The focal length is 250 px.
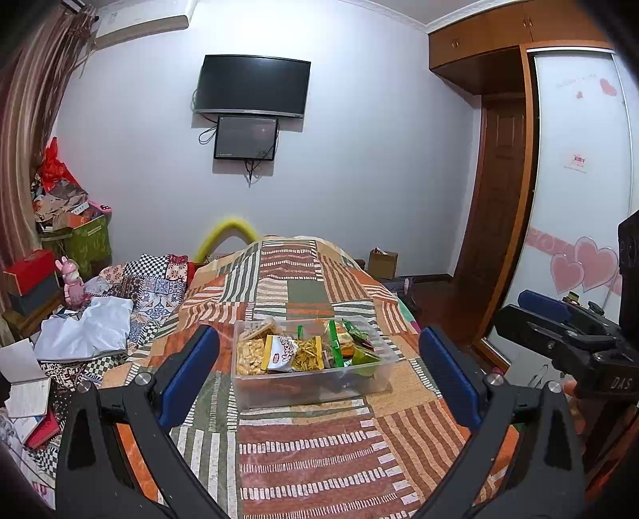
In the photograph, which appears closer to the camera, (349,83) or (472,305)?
(349,83)

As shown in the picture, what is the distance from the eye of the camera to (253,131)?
136.9 centimetres

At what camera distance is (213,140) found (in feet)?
4.53

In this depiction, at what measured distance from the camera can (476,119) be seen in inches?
71.71

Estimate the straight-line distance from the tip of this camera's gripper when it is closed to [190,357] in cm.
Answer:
7.1

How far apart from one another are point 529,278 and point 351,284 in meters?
1.11

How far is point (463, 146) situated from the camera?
1920 mm

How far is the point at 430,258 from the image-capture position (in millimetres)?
2258

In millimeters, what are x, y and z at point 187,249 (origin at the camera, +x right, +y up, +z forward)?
(-953, 61, 1579)

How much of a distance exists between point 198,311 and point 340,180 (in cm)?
144.1

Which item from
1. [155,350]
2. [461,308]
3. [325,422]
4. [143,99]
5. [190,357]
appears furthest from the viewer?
[461,308]

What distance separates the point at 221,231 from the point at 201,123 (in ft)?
2.53

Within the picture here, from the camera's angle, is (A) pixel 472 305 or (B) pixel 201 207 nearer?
(B) pixel 201 207

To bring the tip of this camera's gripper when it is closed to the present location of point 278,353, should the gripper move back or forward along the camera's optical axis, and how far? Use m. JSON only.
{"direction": "forward", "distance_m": 0.204}

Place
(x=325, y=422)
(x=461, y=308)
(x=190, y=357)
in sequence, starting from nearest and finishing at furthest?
(x=190, y=357) < (x=325, y=422) < (x=461, y=308)

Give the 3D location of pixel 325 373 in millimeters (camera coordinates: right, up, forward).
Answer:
(7, -164, 319)

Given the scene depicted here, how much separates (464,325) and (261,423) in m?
1.89

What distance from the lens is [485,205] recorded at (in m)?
1.90

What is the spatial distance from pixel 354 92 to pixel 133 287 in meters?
1.84

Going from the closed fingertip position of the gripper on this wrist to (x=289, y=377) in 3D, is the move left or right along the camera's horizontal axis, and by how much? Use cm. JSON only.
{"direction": "left", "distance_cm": 4.2}

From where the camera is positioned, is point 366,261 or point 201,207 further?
point 366,261

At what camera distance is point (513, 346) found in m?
1.04

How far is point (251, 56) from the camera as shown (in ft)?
3.81

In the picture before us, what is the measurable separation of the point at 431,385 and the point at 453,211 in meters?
2.20

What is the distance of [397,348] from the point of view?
1.604 feet

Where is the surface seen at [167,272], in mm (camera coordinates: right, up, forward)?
(-689, -64, 949)

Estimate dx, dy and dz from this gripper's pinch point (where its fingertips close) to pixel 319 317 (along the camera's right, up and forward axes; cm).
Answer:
(-0.1, -10.7, 43.6)
